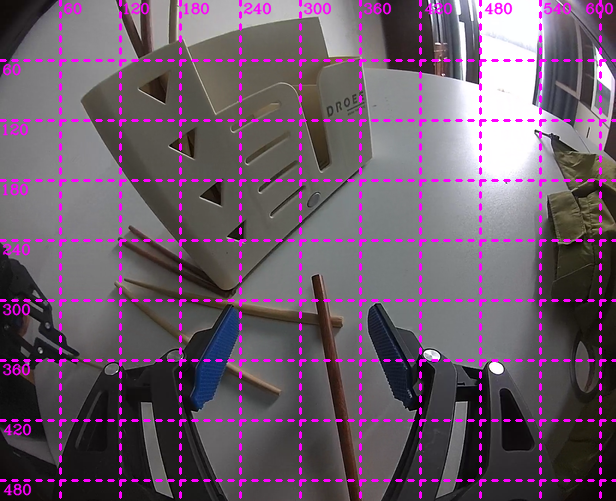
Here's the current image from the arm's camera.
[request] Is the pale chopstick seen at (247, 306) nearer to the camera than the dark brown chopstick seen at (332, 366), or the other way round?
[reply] dark brown chopstick
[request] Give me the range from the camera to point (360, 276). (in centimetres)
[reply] 17.5
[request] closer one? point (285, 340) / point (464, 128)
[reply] point (285, 340)
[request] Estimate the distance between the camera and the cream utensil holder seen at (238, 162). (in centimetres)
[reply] 14.0
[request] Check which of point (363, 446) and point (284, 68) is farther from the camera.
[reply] point (284, 68)
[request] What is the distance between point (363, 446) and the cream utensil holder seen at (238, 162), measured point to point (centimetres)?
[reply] 19.3
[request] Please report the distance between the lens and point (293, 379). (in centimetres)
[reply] 13.9
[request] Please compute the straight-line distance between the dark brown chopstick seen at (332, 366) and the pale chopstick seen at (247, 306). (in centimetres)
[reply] 8.1
